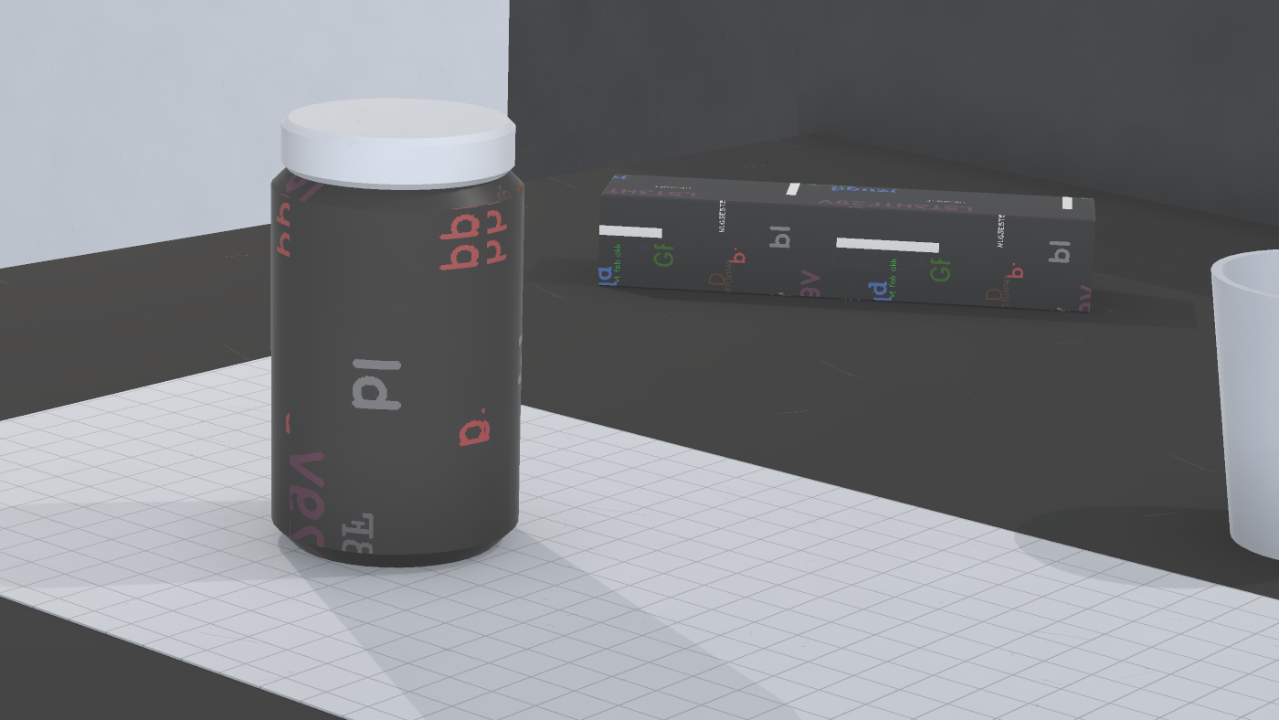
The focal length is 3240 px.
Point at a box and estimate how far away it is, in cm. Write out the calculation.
Pixel: (847, 242)
Edge pixels: (599, 229), (1093, 255)
Apparent size = √((1093 − 599)² + (255 − 229)²) = 495 px
Real size ≈ 19.8 cm
Depth = focal length × real size ÷ apparent size = 3240 × 19.8 ÷ 495 = 129.6 cm
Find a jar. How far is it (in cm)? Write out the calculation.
Pixel: (396, 331)
Edge pixels: (397, 99), (397, 566)
Apparent size = 566 − 99 = 467 px
Real size ≈ 14.0 cm
Depth = focal length × real size ÷ apparent size = 3240 × 14.0 ÷ 467 = 97.1 cm
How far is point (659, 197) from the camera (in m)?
1.30
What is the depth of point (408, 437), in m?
0.94
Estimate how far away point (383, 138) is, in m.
0.92
